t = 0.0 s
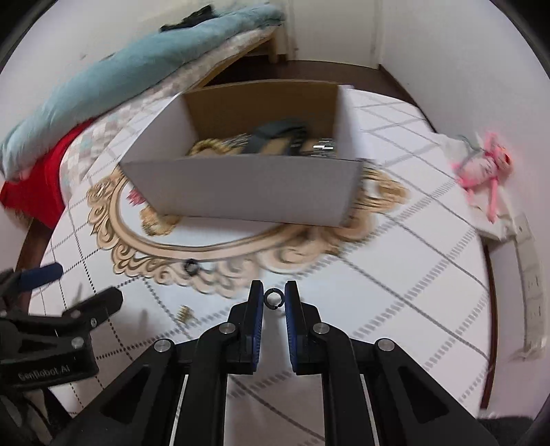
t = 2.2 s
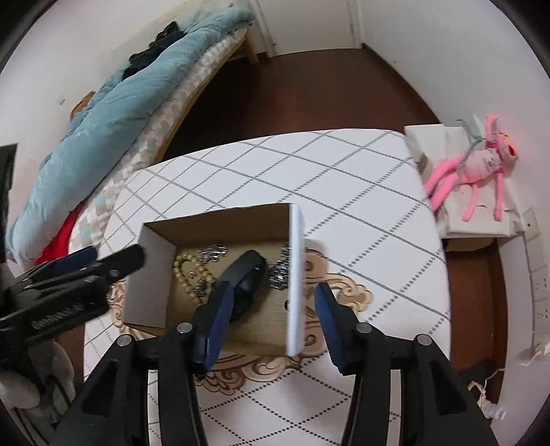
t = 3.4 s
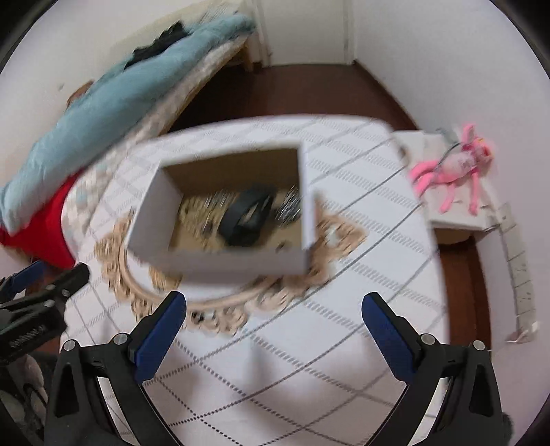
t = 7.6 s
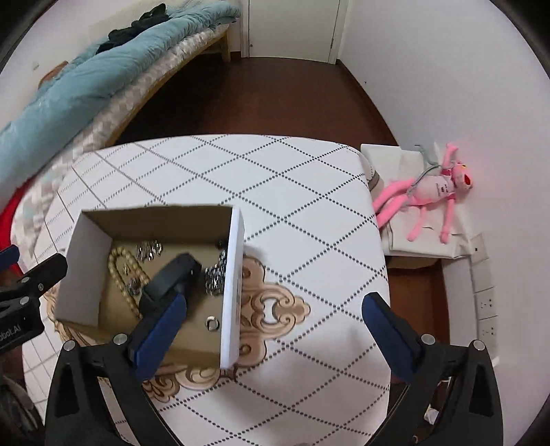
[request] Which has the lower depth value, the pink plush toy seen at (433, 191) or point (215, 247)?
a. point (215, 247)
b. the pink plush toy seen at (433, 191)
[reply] a. point (215, 247)
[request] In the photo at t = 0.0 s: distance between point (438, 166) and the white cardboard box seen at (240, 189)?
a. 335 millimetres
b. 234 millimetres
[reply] b. 234 millimetres
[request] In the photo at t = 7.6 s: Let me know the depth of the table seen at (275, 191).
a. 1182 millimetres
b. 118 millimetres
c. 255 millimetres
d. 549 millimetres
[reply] c. 255 millimetres
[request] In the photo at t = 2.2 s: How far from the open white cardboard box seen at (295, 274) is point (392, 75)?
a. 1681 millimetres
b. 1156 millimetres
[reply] a. 1681 millimetres
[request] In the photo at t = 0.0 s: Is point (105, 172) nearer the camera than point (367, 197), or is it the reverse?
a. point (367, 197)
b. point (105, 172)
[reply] a. point (367, 197)
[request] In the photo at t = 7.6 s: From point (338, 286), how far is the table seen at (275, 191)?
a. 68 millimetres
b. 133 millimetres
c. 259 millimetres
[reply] b. 133 millimetres
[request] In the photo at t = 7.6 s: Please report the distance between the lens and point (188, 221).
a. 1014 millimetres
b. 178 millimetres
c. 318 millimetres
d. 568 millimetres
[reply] b. 178 millimetres
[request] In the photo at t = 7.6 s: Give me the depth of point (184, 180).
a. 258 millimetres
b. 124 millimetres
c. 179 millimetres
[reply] a. 258 millimetres
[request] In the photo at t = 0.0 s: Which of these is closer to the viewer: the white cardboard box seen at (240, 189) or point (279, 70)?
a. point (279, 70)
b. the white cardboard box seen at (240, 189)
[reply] b. the white cardboard box seen at (240, 189)
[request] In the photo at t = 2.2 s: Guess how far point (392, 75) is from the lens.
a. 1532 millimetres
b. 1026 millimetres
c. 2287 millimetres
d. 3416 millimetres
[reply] b. 1026 millimetres
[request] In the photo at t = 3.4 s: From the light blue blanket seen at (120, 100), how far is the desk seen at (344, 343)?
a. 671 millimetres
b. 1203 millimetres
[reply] a. 671 millimetres
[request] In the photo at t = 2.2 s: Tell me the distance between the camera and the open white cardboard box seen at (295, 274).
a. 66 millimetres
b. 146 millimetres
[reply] b. 146 millimetres
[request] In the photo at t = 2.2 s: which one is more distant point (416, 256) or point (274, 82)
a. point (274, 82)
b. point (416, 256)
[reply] a. point (274, 82)
